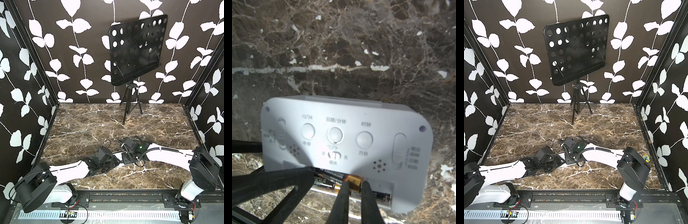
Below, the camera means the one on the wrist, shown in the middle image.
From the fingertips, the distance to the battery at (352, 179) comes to 0.6 cm.
